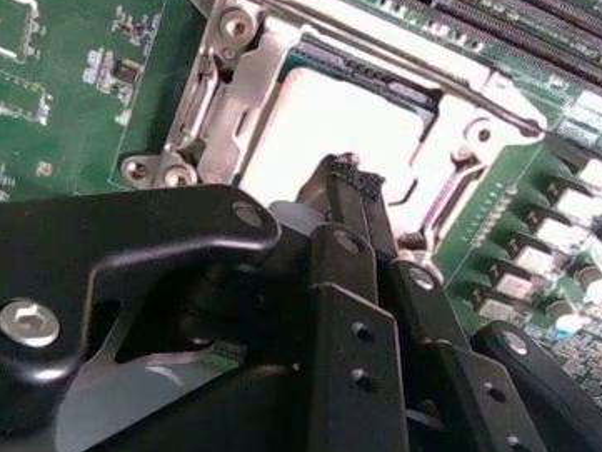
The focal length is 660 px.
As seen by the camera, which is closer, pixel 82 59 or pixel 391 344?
pixel 391 344

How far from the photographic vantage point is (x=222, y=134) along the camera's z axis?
6.95 inches

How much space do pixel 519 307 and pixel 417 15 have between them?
0.100 metres

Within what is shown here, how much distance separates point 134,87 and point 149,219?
89 millimetres

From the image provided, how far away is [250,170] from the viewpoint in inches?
7.11

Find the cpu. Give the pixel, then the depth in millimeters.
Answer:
[334,127], 172 millimeters

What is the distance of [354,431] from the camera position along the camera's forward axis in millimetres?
74

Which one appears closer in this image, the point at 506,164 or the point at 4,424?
the point at 4,424

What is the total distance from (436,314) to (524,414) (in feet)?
0.090

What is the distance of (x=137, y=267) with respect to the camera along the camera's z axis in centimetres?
9.2

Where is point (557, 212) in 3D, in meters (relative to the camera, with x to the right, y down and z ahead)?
(0.074, -0.004, 0.190)

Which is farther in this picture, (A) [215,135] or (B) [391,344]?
(A) [215,135]

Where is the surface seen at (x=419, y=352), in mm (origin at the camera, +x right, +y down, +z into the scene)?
(19, 20, 104)

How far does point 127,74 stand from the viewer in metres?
0.175

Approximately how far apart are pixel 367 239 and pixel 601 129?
0.086 m

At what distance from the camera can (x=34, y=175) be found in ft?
0.631

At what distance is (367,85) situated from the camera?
170mm

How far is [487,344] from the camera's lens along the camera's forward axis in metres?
0.118
